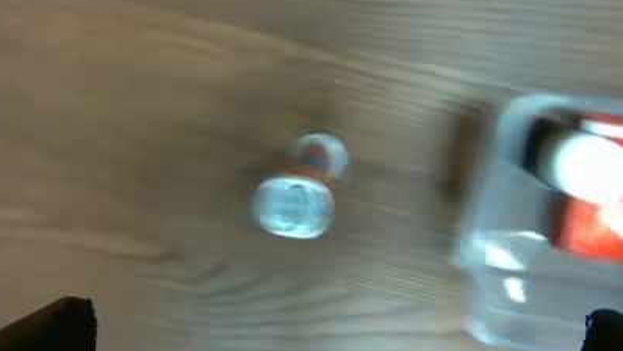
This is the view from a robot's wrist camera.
The 3D distance between pixel x=615, y=74 and pixel x=460, y=112 comes to 10 centimeters.
The z-distance from the camera to pixel x=204, y=337 is 38 centimeters.
Measured from the camera, pixel x=129, y=268 sits behind pixel x=615, y=74 by 6 centimeters.
Looking through the camera, pixel x=107, y=256 is about 38 centimeters away.
The range from the camera to pixel x=238, y=193 is 36 centimeters.
The range from the camera to pixel x=121, y=63 is 35 centimeters.
Pixel x=460, y=112 sits 33 centimeters from the camera.
